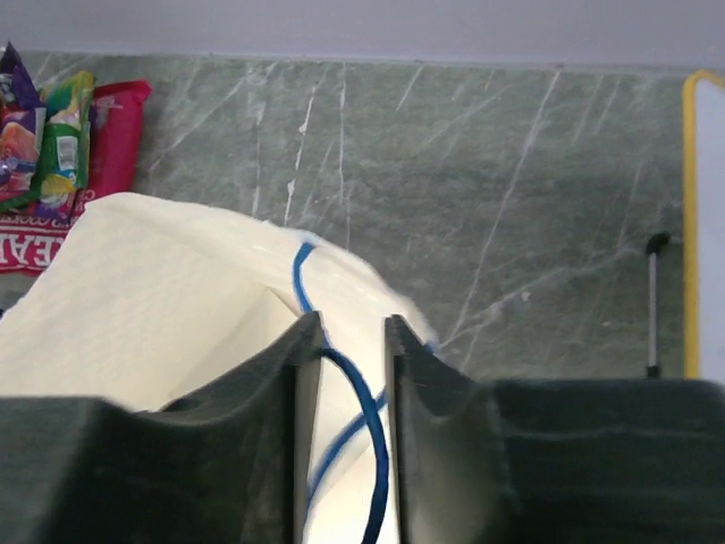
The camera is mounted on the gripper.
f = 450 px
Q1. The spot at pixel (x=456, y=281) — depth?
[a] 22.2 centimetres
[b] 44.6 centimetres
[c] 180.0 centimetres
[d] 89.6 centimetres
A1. [b]

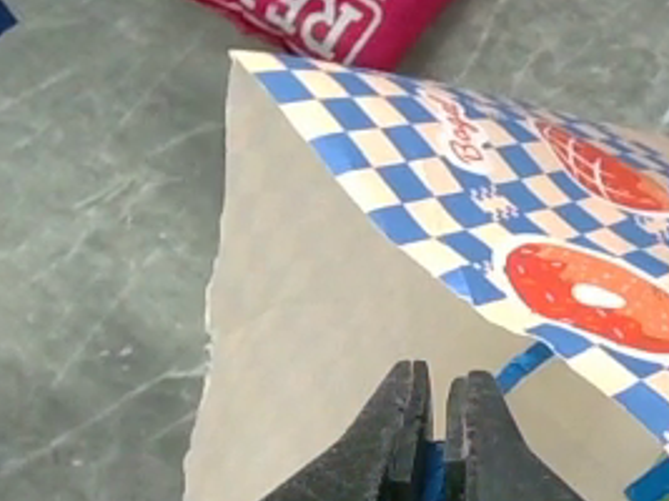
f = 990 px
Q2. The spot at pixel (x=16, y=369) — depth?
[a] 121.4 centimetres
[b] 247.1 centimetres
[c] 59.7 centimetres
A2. [c]

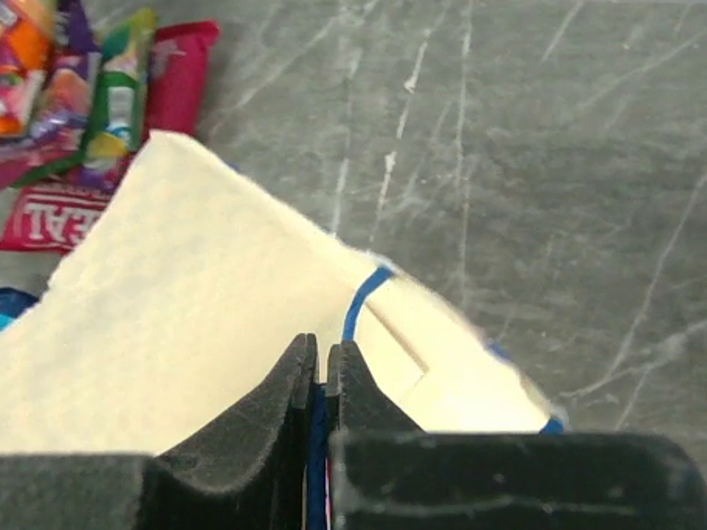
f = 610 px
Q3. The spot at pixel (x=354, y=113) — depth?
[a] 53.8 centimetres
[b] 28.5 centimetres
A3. [a]

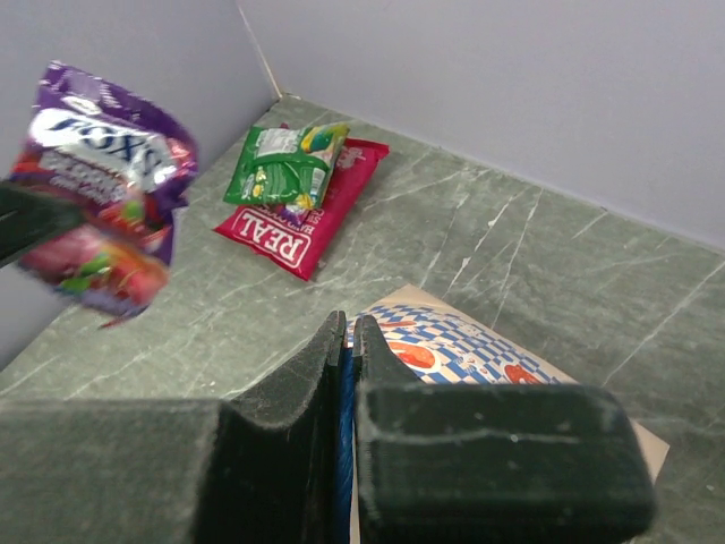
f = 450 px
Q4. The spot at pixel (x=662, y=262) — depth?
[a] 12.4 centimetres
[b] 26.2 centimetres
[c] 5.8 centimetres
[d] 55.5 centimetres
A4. [d]

